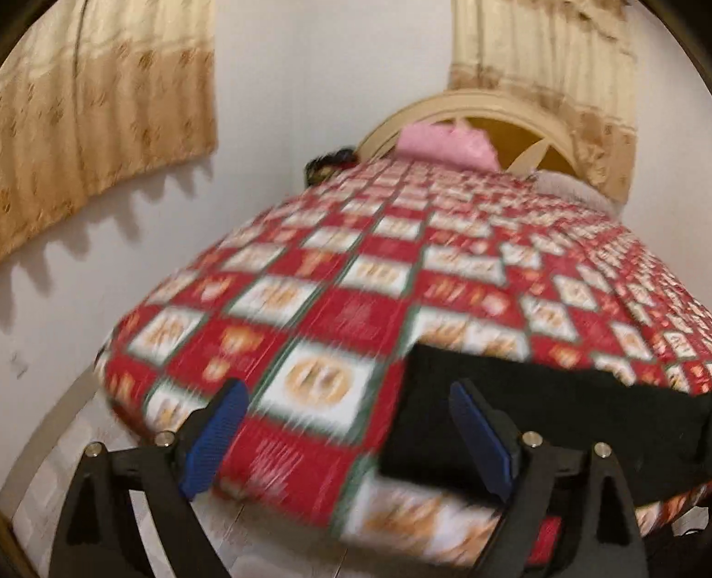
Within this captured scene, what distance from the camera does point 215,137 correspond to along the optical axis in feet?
3.487

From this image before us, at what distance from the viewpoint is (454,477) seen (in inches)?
6.04

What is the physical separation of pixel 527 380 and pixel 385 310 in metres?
0.172

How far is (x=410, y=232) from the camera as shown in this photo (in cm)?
52.4

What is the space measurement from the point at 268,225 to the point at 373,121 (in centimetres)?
155.2

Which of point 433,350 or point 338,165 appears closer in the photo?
point 433,350

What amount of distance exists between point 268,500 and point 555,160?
6.914 feet

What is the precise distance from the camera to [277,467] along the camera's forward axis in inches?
6.51

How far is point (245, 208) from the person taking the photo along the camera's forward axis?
1.564 metres

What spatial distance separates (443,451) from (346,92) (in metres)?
2.095

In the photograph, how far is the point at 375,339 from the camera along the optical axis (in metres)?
0.277

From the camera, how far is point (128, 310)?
0.893 metres

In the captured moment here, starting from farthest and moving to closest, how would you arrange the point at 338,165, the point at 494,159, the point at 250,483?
the point at 338,165 > the point at 494,159 > the point at 250,483

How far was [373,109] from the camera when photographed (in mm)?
1648

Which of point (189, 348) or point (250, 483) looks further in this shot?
point (189, 348)

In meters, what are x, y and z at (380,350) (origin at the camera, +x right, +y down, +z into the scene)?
(0.024, 0.059, 0.263)

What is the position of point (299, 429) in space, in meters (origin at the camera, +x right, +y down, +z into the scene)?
(-0.042, 0.107, 0.192)

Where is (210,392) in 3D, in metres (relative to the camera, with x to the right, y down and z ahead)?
(-0.126, 0.089, 0.209)

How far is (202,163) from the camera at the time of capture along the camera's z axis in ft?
3.724

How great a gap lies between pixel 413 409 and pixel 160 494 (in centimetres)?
18.4

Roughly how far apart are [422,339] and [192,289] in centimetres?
30.1

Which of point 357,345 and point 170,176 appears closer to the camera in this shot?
point 357,345

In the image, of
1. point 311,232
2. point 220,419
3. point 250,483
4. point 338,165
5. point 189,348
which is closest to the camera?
point 220,419
